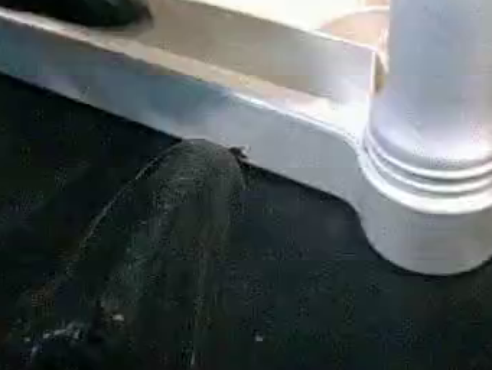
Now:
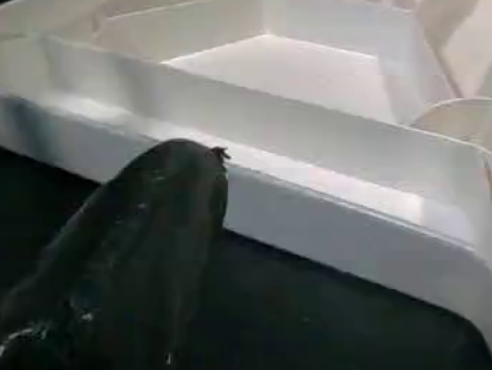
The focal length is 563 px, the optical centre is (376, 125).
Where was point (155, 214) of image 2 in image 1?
on the gripper
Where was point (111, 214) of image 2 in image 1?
on the gripper
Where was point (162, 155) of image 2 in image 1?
on the gripper
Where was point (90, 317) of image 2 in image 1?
on the gripper
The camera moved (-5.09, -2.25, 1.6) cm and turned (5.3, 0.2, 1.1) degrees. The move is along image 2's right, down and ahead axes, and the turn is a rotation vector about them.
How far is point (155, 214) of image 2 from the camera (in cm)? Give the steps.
Same point in image 1: it moves with the camera, so can't triangulate
Depth ≈ 7.3 cm
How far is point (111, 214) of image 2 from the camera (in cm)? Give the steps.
Same point in image 1: it moves with the camera, so can't triangulate
Depth ≈ 7.1 cm
